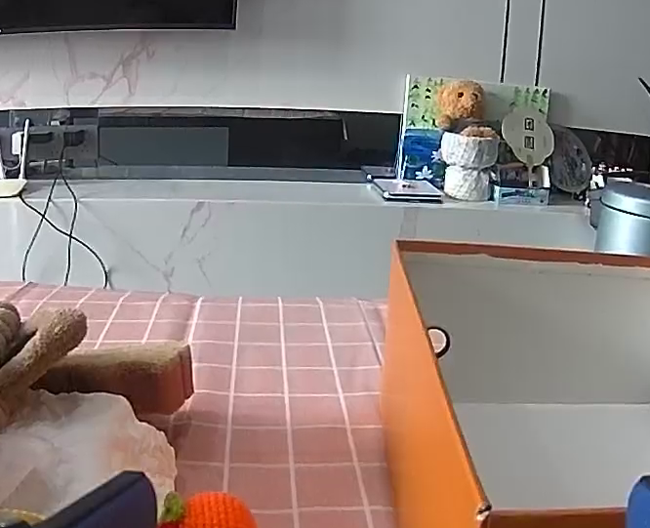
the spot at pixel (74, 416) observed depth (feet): 1.2
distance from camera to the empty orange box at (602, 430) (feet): 1.5
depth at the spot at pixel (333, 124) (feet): 6.2
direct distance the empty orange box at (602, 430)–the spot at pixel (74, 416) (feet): 1.1
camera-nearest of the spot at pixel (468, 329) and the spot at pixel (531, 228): spot at pixel (468, 329)
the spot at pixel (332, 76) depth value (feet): 6.0
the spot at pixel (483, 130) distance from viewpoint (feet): 5.8
